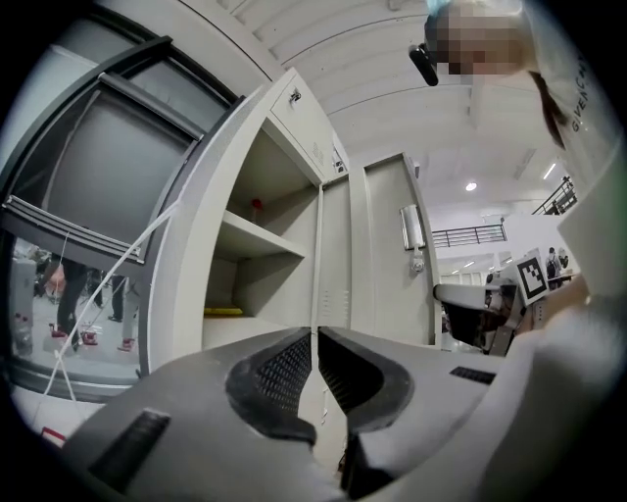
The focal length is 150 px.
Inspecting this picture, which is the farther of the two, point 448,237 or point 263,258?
point 448,237

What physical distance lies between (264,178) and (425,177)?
598.0cm

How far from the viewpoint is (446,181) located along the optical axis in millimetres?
4044

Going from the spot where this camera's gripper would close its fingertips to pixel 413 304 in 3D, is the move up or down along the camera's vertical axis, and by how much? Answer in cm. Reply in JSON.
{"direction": "down", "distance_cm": 4.2}

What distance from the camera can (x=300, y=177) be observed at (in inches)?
17.32

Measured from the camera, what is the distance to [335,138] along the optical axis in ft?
2.111

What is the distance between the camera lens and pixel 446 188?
4296 millimetres

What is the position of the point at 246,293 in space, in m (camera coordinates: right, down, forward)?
(-0.253, 0.159, 0.505)

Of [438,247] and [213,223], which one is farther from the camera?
[438,247]

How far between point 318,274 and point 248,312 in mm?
310

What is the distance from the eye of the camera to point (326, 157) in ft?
1.651

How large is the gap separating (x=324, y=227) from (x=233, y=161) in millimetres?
279

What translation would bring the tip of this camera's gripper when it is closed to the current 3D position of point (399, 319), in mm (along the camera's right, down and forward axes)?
(145, 72, 124)

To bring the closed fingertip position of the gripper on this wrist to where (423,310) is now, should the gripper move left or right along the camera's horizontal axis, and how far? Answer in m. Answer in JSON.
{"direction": "right", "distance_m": 0.178}

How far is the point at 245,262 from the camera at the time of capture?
0.558m

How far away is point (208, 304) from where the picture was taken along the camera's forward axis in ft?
1.514

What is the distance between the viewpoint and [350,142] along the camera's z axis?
170.1 cm

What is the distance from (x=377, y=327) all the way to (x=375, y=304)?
0.046 meters

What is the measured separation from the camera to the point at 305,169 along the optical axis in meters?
0.388

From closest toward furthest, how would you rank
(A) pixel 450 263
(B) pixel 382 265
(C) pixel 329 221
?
1. (B) pixel 382 265
2. (C) pixel 329 221
3. (A) pixel 450 263

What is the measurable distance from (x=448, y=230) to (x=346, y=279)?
734.8 cm

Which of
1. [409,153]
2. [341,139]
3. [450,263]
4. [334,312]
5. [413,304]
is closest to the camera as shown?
[413,304]

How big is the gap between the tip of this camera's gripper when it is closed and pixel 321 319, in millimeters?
251

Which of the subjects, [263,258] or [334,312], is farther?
[263,258]

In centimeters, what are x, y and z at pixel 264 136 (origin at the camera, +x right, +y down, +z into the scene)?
(-12.0, -26.8, 28.7)

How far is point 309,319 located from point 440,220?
288.84 inches

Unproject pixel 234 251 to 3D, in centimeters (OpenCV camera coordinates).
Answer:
(-25.9, 0.3, 44.3)
